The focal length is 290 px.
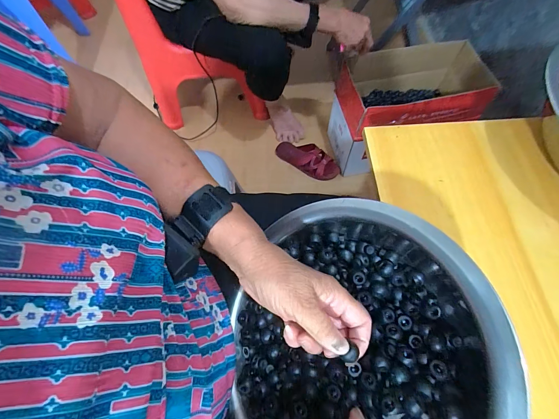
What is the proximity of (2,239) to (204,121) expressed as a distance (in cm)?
99.0

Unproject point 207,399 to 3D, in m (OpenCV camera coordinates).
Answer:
(-0.059, 0.158, 0.239)

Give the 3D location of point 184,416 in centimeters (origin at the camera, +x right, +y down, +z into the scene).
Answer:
(-7.3, 16.1, 22.5)

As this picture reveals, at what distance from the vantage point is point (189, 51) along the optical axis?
82.3 centimetres

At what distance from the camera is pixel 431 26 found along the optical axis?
1185 millimetres

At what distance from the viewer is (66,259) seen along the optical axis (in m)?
0.158

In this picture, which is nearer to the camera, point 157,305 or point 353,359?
point 157,305

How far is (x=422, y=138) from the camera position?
0.432 meters

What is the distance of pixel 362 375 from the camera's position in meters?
0.281

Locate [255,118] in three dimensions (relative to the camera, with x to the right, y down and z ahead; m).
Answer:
(-0.091, -0.348, 1.085)

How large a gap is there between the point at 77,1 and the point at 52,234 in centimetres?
171.9

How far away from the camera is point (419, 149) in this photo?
42.2 cm

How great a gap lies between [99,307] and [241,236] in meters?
0.121

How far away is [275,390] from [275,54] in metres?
0.684

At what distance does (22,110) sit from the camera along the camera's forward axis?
0.617 ft

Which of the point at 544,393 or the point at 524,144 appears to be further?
the point at 524,144

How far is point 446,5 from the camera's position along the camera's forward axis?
108.2 centimetres

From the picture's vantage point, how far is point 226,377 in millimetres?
285

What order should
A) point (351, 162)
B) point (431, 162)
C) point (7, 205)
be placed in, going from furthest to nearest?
point (351, 162) > point (431, 162) > point (7, 205)

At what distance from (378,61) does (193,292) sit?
85.8 centimetres

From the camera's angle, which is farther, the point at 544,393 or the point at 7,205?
the point at 544,393

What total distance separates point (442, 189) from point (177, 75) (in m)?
0.849

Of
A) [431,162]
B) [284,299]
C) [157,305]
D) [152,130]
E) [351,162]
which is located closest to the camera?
[157,305]
